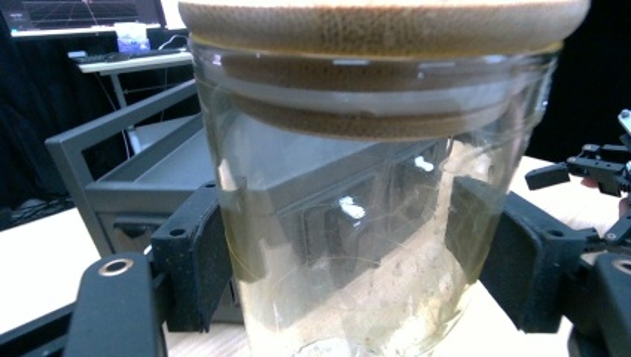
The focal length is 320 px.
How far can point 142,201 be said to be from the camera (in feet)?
0.743

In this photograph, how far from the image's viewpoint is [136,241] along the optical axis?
0.785ft

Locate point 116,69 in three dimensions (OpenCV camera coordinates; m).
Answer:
(-0.806, -0.445, 1.307)

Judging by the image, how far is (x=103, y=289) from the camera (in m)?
0.059

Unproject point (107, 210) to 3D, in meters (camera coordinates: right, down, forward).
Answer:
(-0.150, 0.024, 0.234)

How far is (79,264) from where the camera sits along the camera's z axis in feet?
1.232

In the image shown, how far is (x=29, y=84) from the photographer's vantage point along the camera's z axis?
157.0cm

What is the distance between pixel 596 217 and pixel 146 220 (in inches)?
19.92

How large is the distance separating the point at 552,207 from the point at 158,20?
186.1 cm

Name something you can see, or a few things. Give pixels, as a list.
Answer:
- clear glass jar [357,223]

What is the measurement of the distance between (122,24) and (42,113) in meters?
0.632

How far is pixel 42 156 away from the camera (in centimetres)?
168.9

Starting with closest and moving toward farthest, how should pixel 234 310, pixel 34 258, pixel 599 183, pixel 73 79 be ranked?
pixel 234 310, pixel 599 183, pixel 34 258, pixel 73 79

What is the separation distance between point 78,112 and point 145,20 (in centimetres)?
63.1

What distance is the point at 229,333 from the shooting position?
0.279 m

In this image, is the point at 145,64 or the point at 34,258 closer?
the point at 34,258

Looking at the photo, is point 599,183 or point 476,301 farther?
point 599,183

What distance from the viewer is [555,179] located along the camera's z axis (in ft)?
1.160
